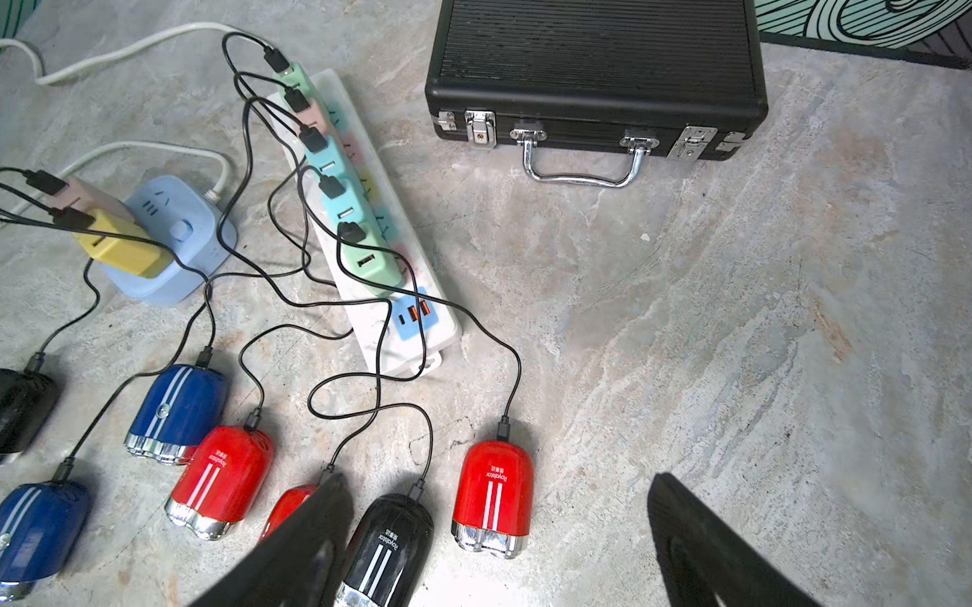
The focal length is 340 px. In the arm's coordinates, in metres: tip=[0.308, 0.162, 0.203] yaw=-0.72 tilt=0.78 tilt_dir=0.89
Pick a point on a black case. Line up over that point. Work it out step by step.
Black case: pixel (594, 52)
Where the gripper would land: (503, 448)
Error right in the picture ≈ 0.083 m
Error up in the picture ≈ 0.320 m
Picture right, in the arm's axes = (cos(yaw), sin(yaw)) = (cos(-0.72), sin(-0.72)) = (0.752, -0.659)
Picture up, in the arm's axes = (-sin(yaw), cos(yaw)) = (0.659, 0.752)
Move = error right × picture right + error up × picture up = 0.083 × (0.752, -0.659) + 0.320 × (0.659, 0.752) = (0.273, 0.186) m
Target = tip + move = (0.308, 0.162) + (0.273, 0.186) = (0.581, 0.348) m
Length of the move = √(0.273² + 0.186²) = 0.330 m
Lined up before moving (within 0.02 m)? 0.330 ≥ 0.02, so no
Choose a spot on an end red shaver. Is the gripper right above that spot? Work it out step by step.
End red shaver: pixel (494, 493)
Where the gripper would land: (503, 448)
Error right in the picture ≈ -0.007 m
Error up in the picture ≈ -0.029 m
Picture right, in the arm's axes = (cos(yaw), sin(yaw)) = (cos(-0.72), sin(-0.72)) = (0.752, -0.659)
Picture up, in the arm's axes = (-sin(yaw), cos(yaw)) = (0.659, 0.752)
Move = error right × picture right + error up × picture up = -0.007 × (0.752, -0.659) + (-0.029) × (0.659, 0.752) = (-0.024, -0.017) m
Target = tip + move = (0.308, 0.162) + (-0.024, -0.017) = (0.284, 0.145) m
Length of the move = √((-0.024)² + (-0.017)²) = 0.029 m
Lined up (within 0.02 m)? 0.029 ≥ 0.02, so no
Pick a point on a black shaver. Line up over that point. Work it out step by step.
Black shaver: pixel (389, 547)
Where the gripper would land: (503, 448)
Error right in the picture ≈ -0.081 m
Error up in the picture ≈ -0.062 m
Picture right, in the arm's axes = (cos(yaw), sin(yaw)) = (cos(-0.72), sin(-0.72)) = (0.752, -0.659)
Picture up, in the arm's axes = (-sin(yaw), cos(yaw)) = (0.659, 0.752)
Move = error right × picture right + error up × picture up = -0.081 × (0.752, -0.659) + (-0.062) × (0.659, 0.752) = (-0.102, 0.007) m
Target = tip + move = (0.308, 0.162) + (-0.102, 0.007) = (0.206, 0.169) m
Length of the move = √((-0.102)² + 0.007²) = 0.102 m
Lined up before moving (within 0.02 m)? 0.102 ≥ 0.02, so no
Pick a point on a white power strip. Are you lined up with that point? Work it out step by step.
White power strip: pixel (442, 337)
Where the gripper would land: (503, 448)
Error right in the picture ≈ -0.051 m
Error up in the picture ≈ 0.079 m
Picture right, in the arm's axes = (cos(yaw), sin(yaw)) = (cos(-0.72), sin(-0.72)) = (0.752, -0.659)
Picture up, in the arm's axes = (-sin(yaw), cos(yaw)) = (0.659, 0.752)
Move = error right × picture right + error up × picture up = -0.051 × (0.752, -0.659) + 0.079 × (0.659, 0.752) = (0.014, 0.093) m
Target = tip + move = (0.308, 0.162) + (0.014, 0.093) = (0.322, 0.255) m
Length of the move = √(0.014² + 0.093²) = 0.094 m
Lined up (within 0.02 m)? 0.094 ≥ 0.02, so no
